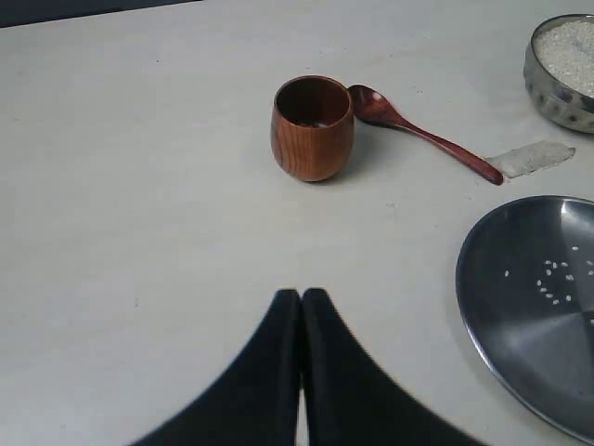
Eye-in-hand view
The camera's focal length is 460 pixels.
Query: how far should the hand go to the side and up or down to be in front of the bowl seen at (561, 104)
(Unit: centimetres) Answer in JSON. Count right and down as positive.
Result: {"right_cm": 25.6, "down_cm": -0.4}
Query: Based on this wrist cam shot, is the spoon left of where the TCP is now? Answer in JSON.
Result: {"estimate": false}
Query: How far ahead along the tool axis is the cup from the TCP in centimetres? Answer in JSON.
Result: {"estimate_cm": 27.2}
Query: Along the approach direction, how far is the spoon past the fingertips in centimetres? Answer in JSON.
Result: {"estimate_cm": 37.8}
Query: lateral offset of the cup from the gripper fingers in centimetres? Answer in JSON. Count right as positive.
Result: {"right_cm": 0.9}
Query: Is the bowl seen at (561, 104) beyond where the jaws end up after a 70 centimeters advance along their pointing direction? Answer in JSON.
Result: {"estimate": false}
